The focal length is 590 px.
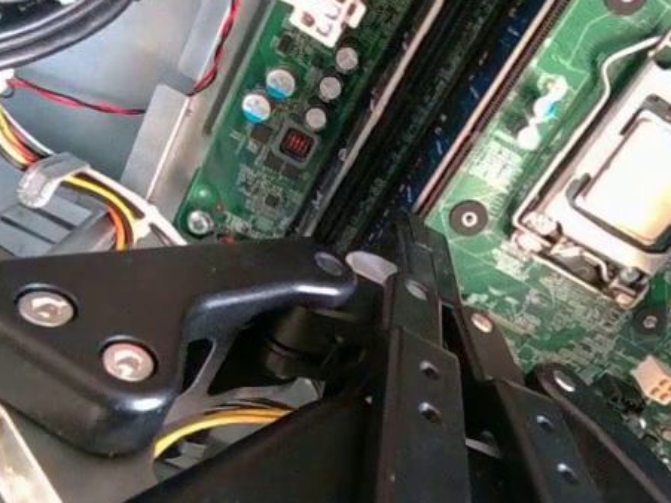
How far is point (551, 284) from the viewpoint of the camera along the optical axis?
0.194 m

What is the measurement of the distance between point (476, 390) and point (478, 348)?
0.013 m

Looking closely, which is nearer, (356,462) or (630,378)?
(356,462)

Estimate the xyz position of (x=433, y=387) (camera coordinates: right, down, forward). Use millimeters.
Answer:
(15, 21, 89)

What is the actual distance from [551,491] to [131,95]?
0.168 m

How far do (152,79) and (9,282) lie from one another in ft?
0.413

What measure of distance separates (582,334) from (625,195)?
53mm

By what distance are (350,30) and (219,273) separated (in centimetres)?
8.6

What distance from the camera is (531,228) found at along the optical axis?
183 millimetres

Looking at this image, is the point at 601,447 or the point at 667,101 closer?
the point at 601,447

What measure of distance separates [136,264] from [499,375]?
67 millimetres

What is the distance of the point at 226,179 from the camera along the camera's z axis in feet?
0.612

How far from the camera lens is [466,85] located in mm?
164

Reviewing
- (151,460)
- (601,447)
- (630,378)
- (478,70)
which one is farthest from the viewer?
(630,378)

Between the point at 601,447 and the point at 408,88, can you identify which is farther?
the point at 408,88

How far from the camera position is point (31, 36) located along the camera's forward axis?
12.0 cm

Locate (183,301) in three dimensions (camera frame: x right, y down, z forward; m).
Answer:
(-0.022, 0.007, 0.089)

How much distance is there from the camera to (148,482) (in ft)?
0.234

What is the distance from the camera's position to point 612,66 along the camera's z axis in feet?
0.537

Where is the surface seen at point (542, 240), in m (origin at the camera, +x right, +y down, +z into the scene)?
(0.065, -0.004, 0.183)

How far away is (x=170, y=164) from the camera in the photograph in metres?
0.193

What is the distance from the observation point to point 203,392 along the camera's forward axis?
102 mm

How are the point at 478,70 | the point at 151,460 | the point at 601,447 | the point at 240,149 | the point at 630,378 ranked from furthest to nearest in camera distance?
the point at 630,378
the point at 240,149
the point at 478,70
the point at 601,447
the point at 151,460
